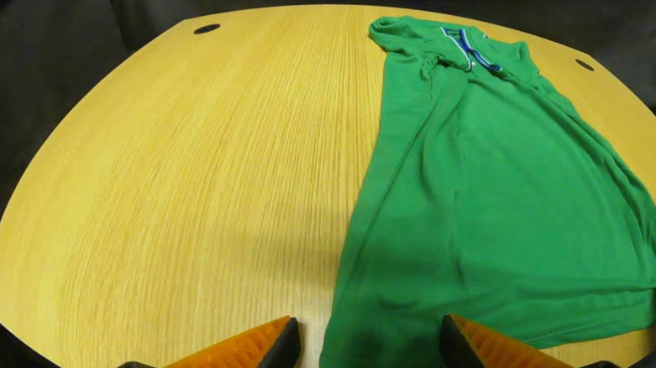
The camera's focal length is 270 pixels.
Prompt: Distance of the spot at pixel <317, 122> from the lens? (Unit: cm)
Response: 22.7 cm

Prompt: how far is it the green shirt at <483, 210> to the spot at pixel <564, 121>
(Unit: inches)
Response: 7.4 in

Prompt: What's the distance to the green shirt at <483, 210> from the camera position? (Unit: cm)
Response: 16.3 cm

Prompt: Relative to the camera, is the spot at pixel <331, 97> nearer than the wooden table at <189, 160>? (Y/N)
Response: N

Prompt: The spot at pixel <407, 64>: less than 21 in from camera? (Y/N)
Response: Y

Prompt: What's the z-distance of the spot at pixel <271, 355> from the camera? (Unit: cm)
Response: 8.7 cm

